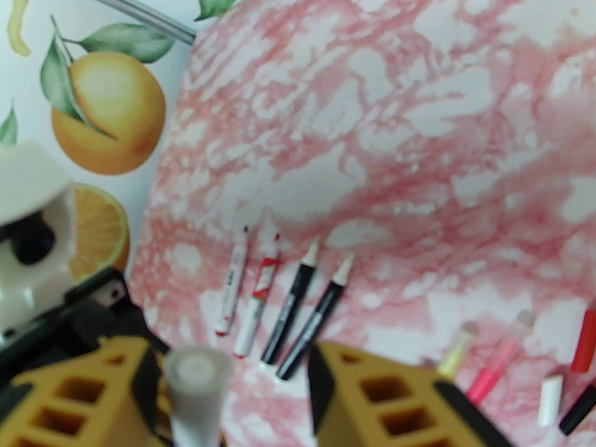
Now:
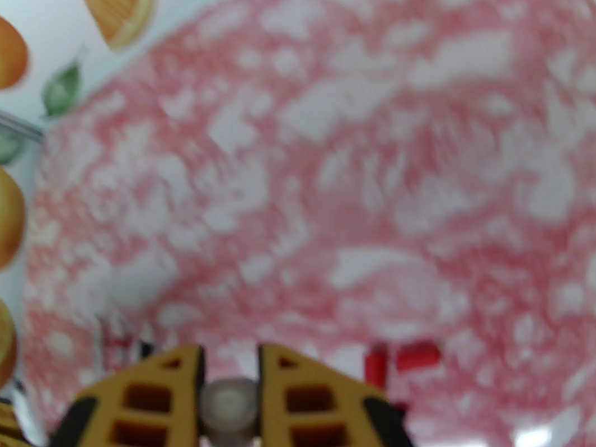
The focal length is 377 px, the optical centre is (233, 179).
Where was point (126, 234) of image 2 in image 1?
[298, 134]
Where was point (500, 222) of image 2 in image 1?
out of view
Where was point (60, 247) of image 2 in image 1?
[205, 148]
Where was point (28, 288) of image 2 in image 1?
[156, 193]
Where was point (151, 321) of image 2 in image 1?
[319, 240]
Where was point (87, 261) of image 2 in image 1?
[240, 164]
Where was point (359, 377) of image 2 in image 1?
[569, 342]
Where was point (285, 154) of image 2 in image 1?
[512, 58]
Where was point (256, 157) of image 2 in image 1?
[476, 56]
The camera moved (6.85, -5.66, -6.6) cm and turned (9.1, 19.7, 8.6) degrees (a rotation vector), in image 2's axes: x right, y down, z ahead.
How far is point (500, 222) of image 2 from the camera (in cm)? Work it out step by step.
In image 1: out of view, so can't triangulate
Estimated depth ≈ 21.3 cm
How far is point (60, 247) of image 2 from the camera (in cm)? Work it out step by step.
In image 1: (205, 148)
Lens distortion: too large to triangulate
Estimated depth ≈ 60.0 cm
